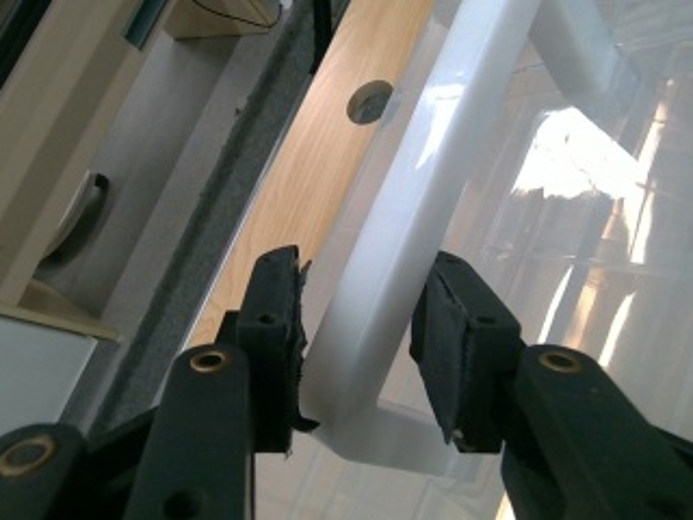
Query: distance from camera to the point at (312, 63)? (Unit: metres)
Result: 1.42
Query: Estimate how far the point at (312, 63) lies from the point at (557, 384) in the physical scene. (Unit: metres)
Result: 1.49
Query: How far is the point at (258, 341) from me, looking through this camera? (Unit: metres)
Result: 0.08
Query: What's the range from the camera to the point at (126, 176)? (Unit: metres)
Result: 1.69
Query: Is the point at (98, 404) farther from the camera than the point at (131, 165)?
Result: No
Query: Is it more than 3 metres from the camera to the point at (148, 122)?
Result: No
